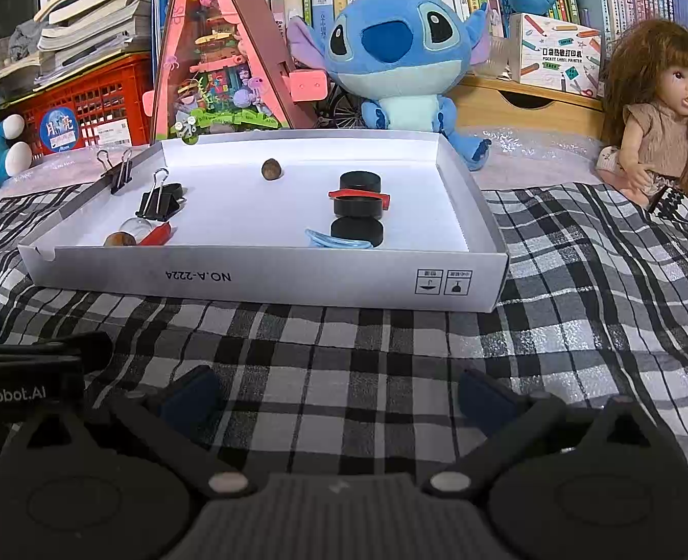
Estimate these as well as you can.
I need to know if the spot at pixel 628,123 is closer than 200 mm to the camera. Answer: nope
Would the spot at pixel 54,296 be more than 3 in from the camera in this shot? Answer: yep
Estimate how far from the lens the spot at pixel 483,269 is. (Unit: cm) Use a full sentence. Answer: The spot at pixel 483,269 has a depth from the camera of 16.9 cm.
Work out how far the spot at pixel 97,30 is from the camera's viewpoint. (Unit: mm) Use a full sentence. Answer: The estimated depth of the spot at pixel 97,30 from the camera is 353 mm.
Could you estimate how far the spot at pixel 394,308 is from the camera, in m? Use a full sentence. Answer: The spot at pixel 394,308 is at a depth of 0.184 m.
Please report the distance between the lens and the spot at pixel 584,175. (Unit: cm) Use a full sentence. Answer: The distance between the lens and the spot at pixel 584,175 is 35.3 cm.
